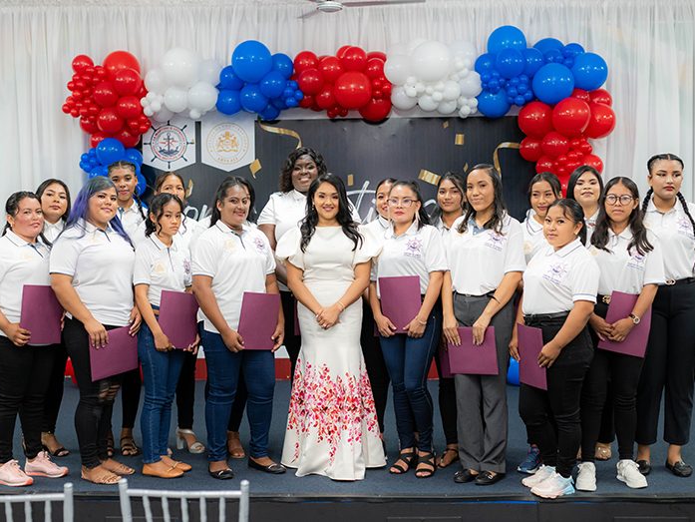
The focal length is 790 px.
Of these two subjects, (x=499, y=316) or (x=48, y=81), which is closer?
(x=499, y=316)

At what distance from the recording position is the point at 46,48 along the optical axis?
624 centimetres

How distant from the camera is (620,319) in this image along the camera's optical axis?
11.5 ft

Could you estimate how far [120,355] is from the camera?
3679mm

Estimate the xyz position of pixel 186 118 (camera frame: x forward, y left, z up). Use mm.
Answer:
(6070, 1235, 1097)

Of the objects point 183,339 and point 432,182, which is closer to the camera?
point 183,339

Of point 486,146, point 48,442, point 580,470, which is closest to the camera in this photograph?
point 580,470

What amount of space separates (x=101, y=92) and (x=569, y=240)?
3.73m

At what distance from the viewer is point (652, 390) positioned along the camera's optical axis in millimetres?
3702

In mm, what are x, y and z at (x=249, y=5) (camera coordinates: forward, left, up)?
(6174, 765, 1998)

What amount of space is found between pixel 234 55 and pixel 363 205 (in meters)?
1.48

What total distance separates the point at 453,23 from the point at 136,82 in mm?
2453

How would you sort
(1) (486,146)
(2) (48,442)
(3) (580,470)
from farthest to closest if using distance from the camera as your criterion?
(1) (486,146) → (2) (48,442) → (3) (580,470)

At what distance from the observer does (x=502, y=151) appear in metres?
6.05

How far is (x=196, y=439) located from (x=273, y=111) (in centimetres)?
258

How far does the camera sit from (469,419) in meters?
3.69

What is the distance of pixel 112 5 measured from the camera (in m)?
6.21

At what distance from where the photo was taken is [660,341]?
145 inches

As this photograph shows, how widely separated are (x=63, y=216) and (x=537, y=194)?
2444mm

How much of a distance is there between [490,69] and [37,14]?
11.7 ft

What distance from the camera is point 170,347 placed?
3718 millimetres

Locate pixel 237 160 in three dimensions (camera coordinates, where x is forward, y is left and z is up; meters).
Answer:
(6.14, 0.85, 0.78)

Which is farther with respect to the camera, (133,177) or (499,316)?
(133,177)
